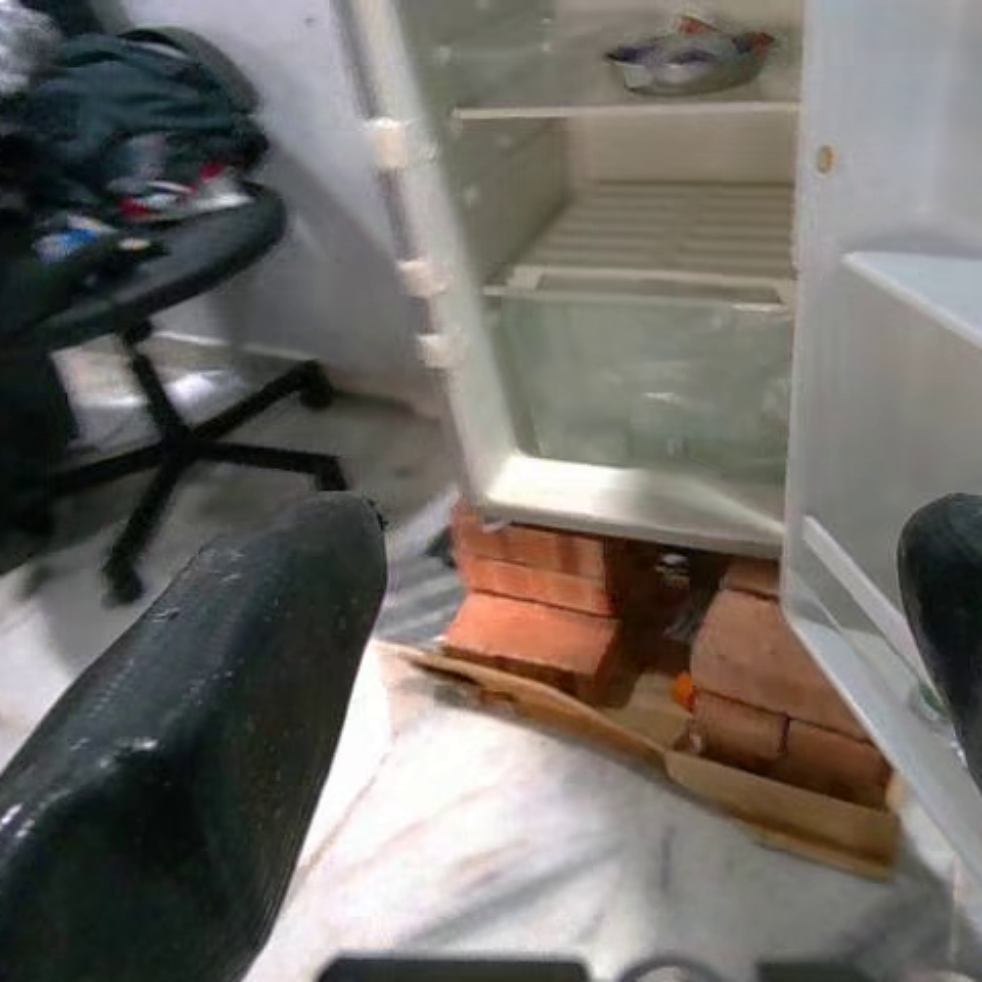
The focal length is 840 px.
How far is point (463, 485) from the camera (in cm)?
96.8
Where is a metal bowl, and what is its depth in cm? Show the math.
Pixel: (684, 54)
Opposite edges: (618, 70), (773, 44)
Apparent size = √((773 - 618)² + (70 - 44)²) = 157 px
True size ≈ 13.7 cm
Distance = focal length × true size / apparent size = 840 × 13.7 / 157 = 73.3 cm
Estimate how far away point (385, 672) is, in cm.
109.5
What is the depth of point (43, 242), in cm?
100.6
